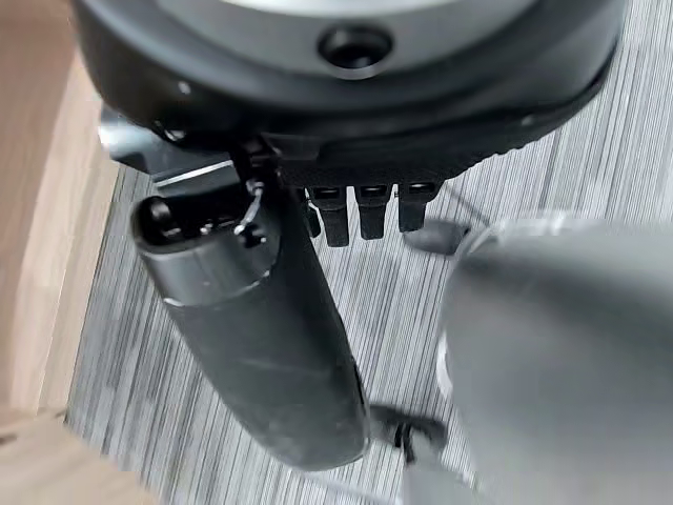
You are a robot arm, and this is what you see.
**I wonder if the surface at <566, 435> is further away from the camera than the surface at <384, 314>. Return a boolean.**
false

**how far is it the surface at <40, 20> to the surface at <566, 435>**
I'd say 96.4 centimetres.

**What is the depth value of the surface at <312, 412>?**
7.8 centimetres.

**Checking: how far is the surface at <40, 20> from my camera right now?**
Roughly 59.7 centimetres from the viewpoint.

**Is the separation between the surface at <56, 354> and the camera under 40 centimetres? Return a boolean.**
false

**What distance is there between the surface at <312, 412> and the surface at <404, 442>?**
About 54.6 centimetres apart.

**Depth reading at the surface at <178, 419>?**
Close to 66.9 centimetres.

